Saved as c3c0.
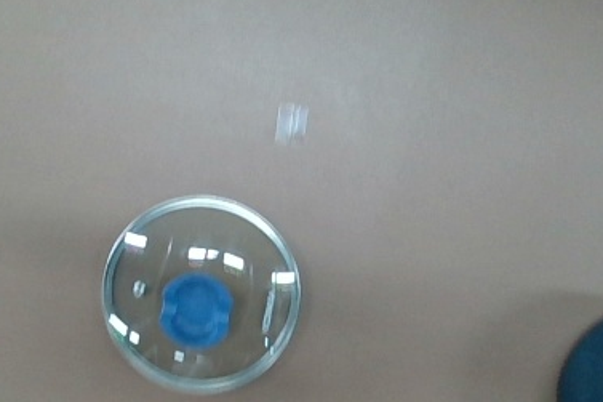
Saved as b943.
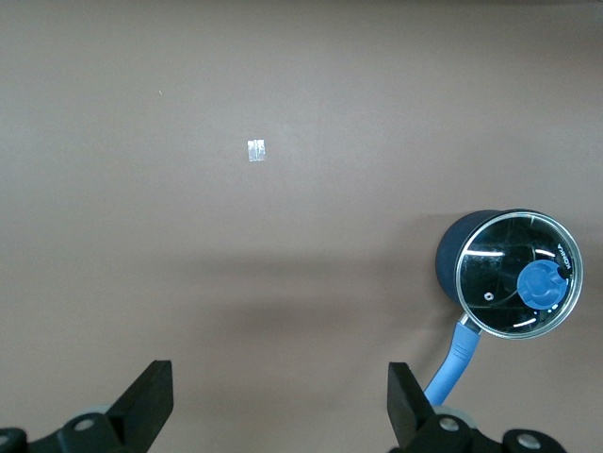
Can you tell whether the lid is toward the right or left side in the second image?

Right.

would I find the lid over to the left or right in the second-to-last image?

Left.

